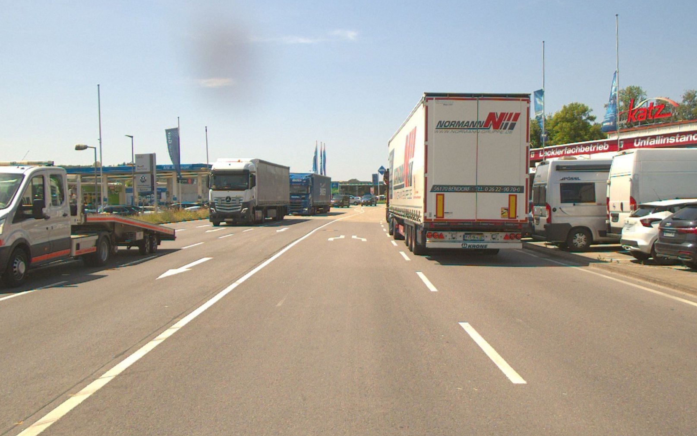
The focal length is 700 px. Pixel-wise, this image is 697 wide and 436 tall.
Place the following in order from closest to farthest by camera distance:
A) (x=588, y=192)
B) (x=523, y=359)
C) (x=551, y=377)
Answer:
(x=551, y=377) < (x=523, y=359) < (x=588, y=192)

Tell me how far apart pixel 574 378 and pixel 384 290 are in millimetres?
6017

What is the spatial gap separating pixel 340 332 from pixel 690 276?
25.6 feet

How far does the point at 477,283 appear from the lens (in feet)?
42.2

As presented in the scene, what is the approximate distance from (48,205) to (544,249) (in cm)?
1362

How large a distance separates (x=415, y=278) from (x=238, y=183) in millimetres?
30786

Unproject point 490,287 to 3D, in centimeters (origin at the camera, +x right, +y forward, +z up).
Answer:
(254, 1251, -118)

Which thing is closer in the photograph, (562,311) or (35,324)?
(35,324)

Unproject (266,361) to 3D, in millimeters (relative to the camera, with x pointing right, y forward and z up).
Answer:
(-795, 6824, -1327)

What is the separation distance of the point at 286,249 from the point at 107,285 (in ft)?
28.5

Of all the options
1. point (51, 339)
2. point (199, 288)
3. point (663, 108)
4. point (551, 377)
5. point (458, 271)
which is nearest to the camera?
point (551, 377)

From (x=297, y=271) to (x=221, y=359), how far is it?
26.8ft

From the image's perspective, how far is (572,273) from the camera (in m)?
14.3

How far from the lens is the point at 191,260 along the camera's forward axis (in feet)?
58.8

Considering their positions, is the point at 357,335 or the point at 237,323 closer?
the point at 357,335

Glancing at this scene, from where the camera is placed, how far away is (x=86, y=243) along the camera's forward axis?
623 inches

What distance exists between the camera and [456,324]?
8826 millimetres

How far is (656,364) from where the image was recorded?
6678 millimetres

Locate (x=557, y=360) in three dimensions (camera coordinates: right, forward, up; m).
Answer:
(2.05, 6.85, -1.33)

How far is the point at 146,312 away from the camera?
9.43 meters

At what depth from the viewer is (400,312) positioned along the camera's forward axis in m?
9.71

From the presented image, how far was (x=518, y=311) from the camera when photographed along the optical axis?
9.79m

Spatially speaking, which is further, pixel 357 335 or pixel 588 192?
pixel 588 192
